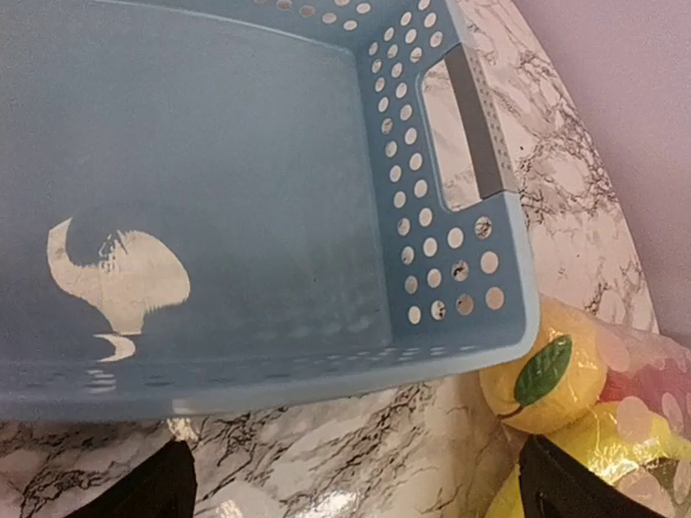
Looking at this photo, what's the depth of the spot at pixel (x=544, y=66)? Answer in centimetres. Just the number.

44.4

How far into the scene is the spot at pixel (x=166, y=101), counting from the camera? Answer in centimetres. Just the number.

17.0

Depth to the spot at pixel (x=374, y=65), please. Answer in centimetres. Just the number.

22.7

distance camera the spot at pixel (x=469, y=82)
Answer in centimetres. Just the number.

16.5

Find the depth of the spot at pixel (x=400, y=33). Answer in centimetres. Just the number.

20.7

Relative to the camera, is the spot at pixel (x=401, y=349) nearer than the spot at pixel (x=503, y=117)?

yep

